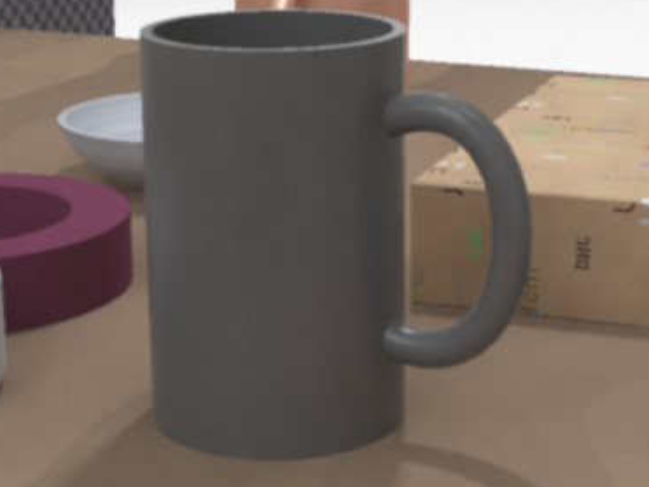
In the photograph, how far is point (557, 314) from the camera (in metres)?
0.535

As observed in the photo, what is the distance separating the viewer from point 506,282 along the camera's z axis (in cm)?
41.9

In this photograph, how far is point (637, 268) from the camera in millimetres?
522

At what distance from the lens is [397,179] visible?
434 millimetres

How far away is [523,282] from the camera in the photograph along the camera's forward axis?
421 mm

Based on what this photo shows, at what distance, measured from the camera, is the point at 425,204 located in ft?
1.776

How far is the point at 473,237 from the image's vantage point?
1.767ft

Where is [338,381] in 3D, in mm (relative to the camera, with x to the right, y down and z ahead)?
(3, 34, 430)

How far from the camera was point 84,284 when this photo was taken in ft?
1.778

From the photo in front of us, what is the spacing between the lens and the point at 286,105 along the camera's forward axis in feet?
1.337

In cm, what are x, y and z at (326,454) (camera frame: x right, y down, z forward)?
(0.0, 5.3, 43.4)
